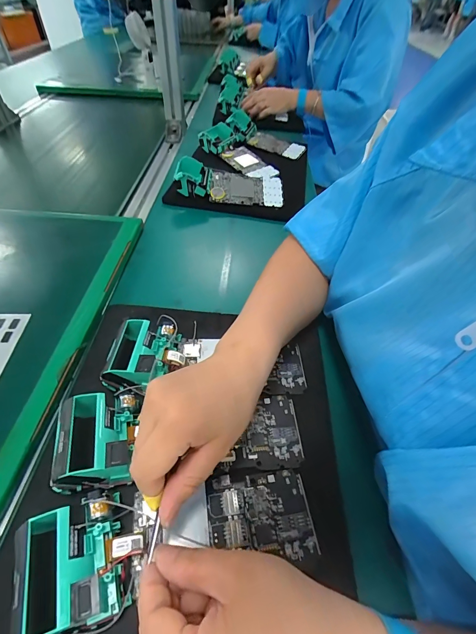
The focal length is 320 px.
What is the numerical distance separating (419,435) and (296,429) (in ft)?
0.358

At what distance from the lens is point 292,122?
2.619 ft

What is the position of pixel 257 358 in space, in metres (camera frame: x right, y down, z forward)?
(0.016, 0.034, 0.256)

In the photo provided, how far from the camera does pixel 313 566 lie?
0.221m

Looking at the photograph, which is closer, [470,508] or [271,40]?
[470,508]

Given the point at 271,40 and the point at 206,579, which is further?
the point at 271,40

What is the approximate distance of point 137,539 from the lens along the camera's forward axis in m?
0.214

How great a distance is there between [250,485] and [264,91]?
89.5 centimetres

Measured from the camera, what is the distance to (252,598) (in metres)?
0.161

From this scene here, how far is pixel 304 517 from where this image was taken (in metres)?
0.240

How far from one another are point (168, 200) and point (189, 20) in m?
1.065

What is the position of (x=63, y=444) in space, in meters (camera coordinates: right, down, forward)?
(-0.128, 0.093, 0.231)

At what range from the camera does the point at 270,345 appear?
0.267m

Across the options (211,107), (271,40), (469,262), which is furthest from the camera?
(271,40)

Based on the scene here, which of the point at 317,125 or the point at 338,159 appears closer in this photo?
the point at 317,125

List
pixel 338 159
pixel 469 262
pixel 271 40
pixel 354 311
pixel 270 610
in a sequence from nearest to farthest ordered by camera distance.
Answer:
1. pixel 270 610
2. pixel 469 262
3. pixel 354 311
4. pixel 338 159
5. pixel 271 40

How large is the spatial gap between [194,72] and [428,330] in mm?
1073

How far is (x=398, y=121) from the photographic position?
0.229m

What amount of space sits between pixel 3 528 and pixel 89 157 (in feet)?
3.275

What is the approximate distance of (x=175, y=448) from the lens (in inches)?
7.76

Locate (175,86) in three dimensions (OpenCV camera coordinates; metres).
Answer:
(-0.127, -0.466, 0.638)

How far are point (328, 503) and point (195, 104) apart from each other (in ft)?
3.179

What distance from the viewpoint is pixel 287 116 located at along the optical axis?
795 mm
